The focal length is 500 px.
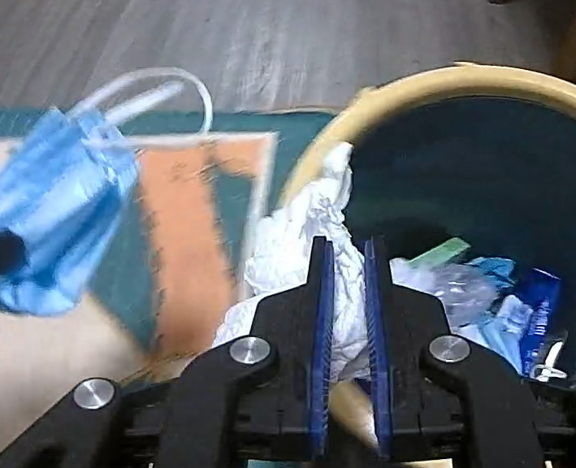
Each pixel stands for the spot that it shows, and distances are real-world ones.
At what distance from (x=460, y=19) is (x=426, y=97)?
48.7 centimetres

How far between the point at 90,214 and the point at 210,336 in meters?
0.14

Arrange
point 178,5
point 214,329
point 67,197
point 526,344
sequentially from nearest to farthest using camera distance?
point 67,197 < point 214,329 < point 526,344 < point 178,5

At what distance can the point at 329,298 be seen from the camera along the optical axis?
0.10 metres

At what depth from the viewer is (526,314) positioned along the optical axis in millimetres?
417

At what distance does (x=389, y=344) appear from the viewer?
0.272ft

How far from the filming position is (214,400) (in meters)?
0.07

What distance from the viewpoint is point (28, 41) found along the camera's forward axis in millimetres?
831

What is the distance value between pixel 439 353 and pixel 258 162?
262 millimetres

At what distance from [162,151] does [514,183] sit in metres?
0.27

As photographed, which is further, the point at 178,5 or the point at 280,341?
the point at 178,5

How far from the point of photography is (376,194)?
36.4 centimetres

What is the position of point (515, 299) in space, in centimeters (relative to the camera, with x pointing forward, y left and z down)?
(42.9, -20.7, 6.8)

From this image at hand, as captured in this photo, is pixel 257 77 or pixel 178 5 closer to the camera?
pixel 257 77

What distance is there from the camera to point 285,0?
765 millimetres

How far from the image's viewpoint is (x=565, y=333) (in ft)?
1.26

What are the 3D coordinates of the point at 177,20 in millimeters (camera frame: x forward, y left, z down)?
(783, 197, -354)

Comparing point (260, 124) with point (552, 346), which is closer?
point (260, 124)

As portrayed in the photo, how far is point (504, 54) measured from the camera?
0.64 metres

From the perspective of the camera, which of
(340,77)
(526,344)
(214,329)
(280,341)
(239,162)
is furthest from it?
(340,77)

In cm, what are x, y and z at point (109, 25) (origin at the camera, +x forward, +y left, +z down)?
(80.5, 33.4, -35.8)

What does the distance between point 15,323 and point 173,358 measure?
0.12 metres
